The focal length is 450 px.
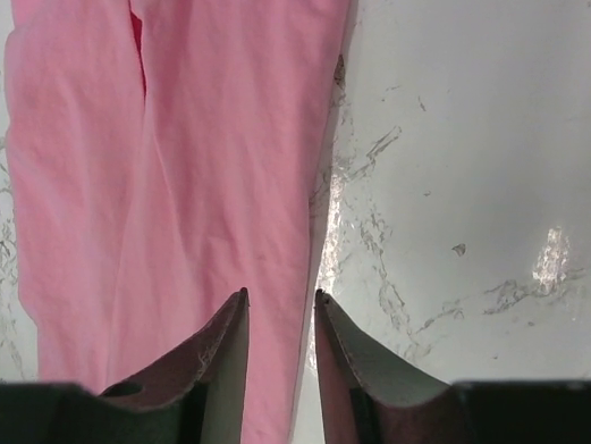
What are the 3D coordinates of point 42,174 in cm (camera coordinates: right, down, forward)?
(-16.0, -3.0, 27.7)

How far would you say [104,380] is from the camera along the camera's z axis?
30.2 cm

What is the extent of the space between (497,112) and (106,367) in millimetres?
283

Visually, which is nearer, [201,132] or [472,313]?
[472,313]

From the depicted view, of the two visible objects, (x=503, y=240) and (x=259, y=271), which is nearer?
(x=503, y=240)

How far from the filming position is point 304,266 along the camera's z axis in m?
0.22

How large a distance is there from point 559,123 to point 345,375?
14.3 centimetres

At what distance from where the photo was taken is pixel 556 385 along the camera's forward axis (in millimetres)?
34

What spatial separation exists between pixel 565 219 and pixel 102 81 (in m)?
0.24

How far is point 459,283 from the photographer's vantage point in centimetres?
19.4

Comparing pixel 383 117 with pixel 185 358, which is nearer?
pixel 185 358

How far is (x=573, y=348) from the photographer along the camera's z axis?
0.18 meters

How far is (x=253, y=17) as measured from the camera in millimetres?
217

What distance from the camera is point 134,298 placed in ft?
0.91

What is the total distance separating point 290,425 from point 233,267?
94mm

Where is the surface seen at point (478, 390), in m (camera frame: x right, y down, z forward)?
(0.014, 0.013, 0.033)

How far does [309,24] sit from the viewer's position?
204mm

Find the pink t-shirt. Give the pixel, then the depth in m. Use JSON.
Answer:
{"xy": [220, 139], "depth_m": 0.231}
